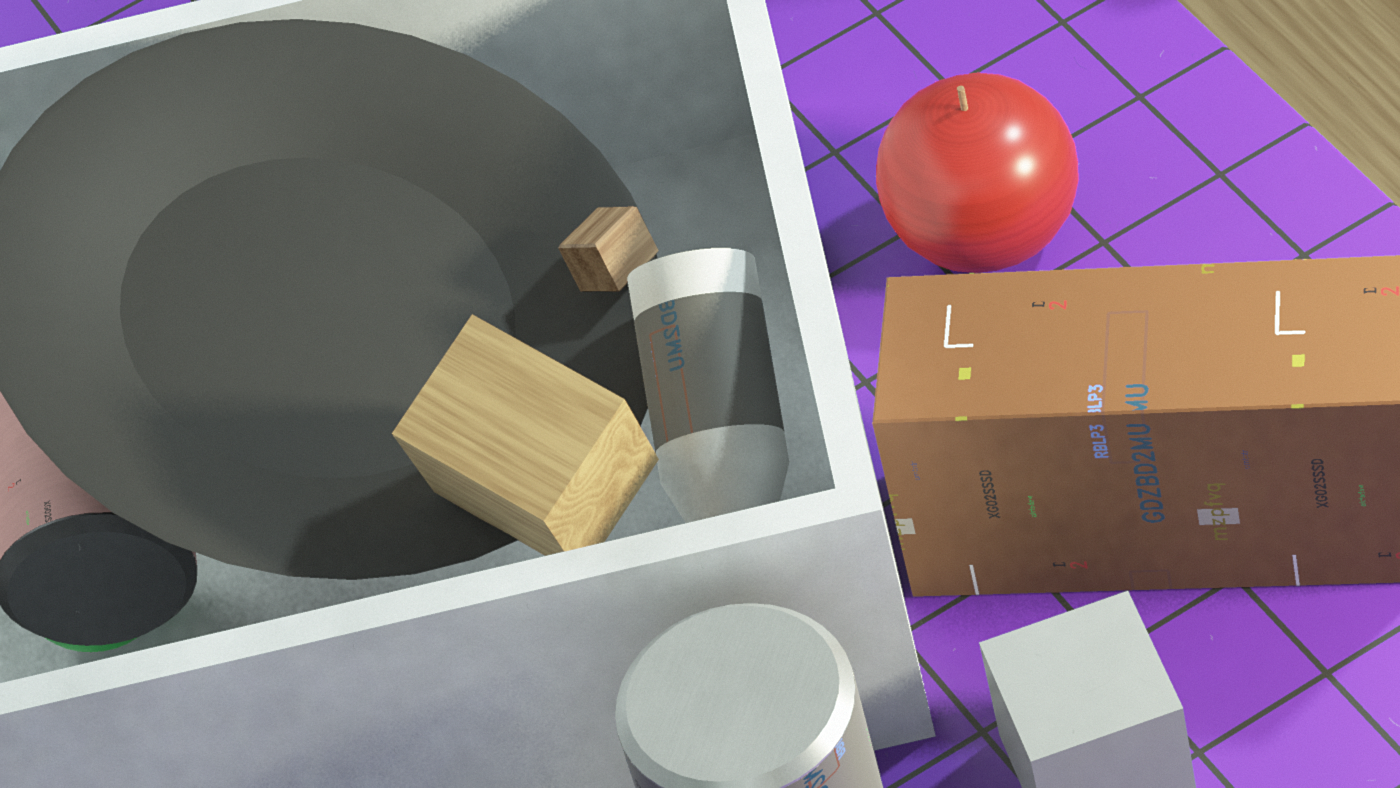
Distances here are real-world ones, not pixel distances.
**Question:** Compute the norm of the vector from point column 735, row 575 to point column 712, row 199. A rough figure will do.
**Answer:** The direct distance between point column 735, row 575 and point column 712, row 199 works out to 1 foot.

**Question:** Please report the distance between the lens and point column 788, row 191. A rough figure will do.
**Answer:** The camera sees point column 788, row 191 at a depth of 5 feet.

**Question:** Tell me the distance between the camera and the block at column 607, row 249. A rough figure will do.
**Answer:** Along the camera's viewing axis, the block at column 607, row 249 is 5 feet out.

**Question:** distance from camera to the bottle at column 709, row 381? A rough figure will do.
**Answer:** The z-distance from the camera to the bottle at column 709, row 381 is 5 feet.

**Question:** How far off is point column 1177, row 64 from whoever took this picture? A rough figure will do.
**Answer:** The depth of point column 1177, row 64 is 5 feet.

**Question:** Check: point column 712, row 199 nearer than 4 feet to camera?
**Answer:** no

